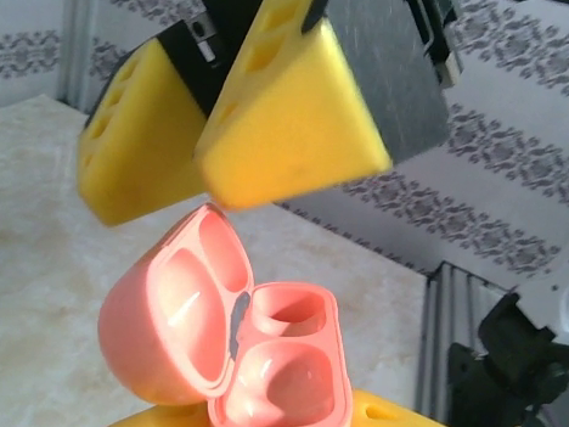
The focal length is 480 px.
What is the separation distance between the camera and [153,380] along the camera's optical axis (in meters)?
0.061

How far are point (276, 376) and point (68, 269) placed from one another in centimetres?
48.1

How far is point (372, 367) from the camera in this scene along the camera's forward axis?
20.95 inches

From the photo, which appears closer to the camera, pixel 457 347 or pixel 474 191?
pixel 457 347

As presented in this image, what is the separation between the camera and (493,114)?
694 mm

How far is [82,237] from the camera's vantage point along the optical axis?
0.552 meters

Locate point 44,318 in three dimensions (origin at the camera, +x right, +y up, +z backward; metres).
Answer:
(-0.226, -0.098, -0.438)

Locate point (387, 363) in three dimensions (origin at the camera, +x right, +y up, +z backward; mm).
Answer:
(119, -174, -546)

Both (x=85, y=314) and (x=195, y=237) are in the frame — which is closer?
(x=195, y=237)

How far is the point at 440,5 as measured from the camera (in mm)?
138

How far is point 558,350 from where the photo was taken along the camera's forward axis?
42.8cm

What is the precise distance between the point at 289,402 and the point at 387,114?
0.064m

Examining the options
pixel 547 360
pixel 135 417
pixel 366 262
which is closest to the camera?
pixel 135 417

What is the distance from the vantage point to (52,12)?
782mm

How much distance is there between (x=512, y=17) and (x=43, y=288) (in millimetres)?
655

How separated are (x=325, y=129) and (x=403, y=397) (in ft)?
1.567

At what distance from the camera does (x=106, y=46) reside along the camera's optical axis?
838 millimetres
